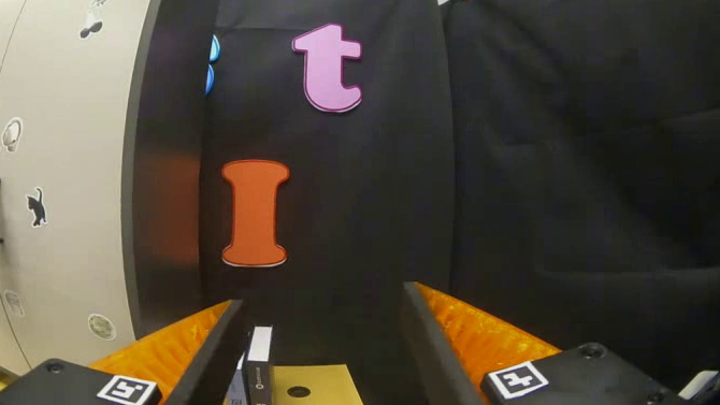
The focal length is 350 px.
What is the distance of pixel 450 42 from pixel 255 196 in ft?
2.660

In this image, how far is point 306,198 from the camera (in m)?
0.875

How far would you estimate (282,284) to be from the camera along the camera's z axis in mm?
876

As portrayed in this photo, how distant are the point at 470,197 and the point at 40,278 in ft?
3.262

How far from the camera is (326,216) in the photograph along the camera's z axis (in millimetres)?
890

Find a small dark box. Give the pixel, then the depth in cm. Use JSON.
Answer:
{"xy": [258, 395], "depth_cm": 51.3}

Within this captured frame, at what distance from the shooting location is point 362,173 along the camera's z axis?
0.907 meters

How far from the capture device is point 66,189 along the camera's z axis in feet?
1.012

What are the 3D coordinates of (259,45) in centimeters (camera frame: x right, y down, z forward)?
(-26.6, -47.7, 80.3)

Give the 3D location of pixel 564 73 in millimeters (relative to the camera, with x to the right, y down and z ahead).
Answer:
(507, -318, 659)

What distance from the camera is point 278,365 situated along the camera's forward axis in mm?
895

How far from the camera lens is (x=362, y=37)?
89.4 centimetres

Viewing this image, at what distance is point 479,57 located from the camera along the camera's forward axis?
91.4cm

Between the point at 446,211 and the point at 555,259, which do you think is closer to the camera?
the point at 555,259

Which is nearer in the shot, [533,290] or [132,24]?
[132,24]

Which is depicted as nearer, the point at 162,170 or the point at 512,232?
the point at 162,170

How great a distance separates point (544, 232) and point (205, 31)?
916mm

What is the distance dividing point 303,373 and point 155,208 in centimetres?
72.6
